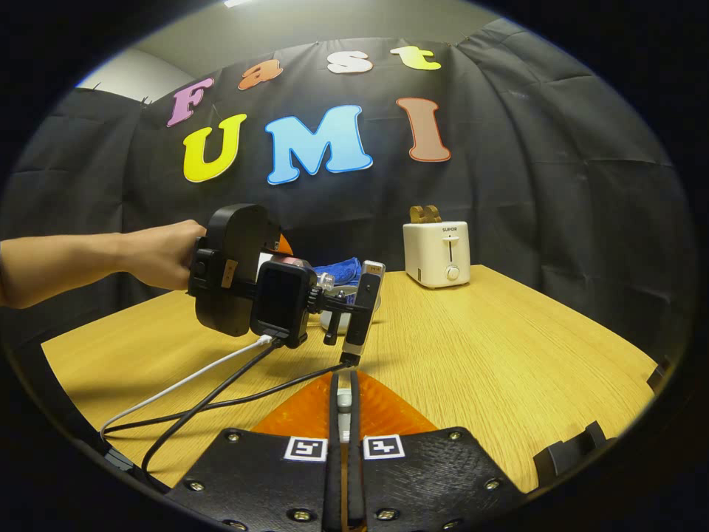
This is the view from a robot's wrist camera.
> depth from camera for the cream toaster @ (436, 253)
Approximately 0.496 metres.
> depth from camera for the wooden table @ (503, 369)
Approximately 0.187 metres.
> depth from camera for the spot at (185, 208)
Approximately 0.705 metres.
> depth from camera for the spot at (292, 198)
Approximately 0.710 metres.
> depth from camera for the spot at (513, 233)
Approximately 0.652 metres.
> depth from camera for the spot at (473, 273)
Approximately 0.627 metres.
